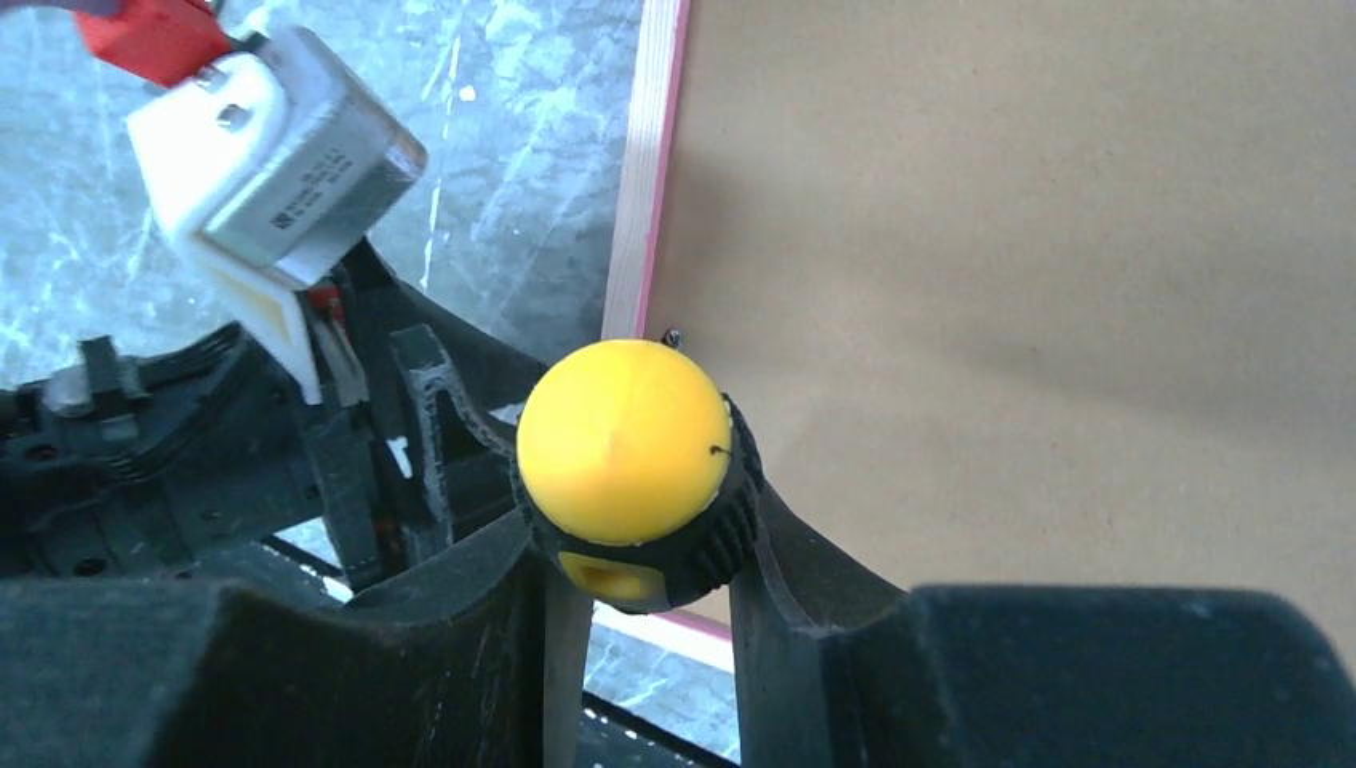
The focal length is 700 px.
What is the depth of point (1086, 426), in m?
0.228
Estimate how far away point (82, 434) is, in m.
0.165
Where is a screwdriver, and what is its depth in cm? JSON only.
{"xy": [637, 455], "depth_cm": 7.7}
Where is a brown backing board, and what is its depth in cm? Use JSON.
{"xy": [1005, 264], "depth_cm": 22.7}
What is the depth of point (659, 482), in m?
0.078
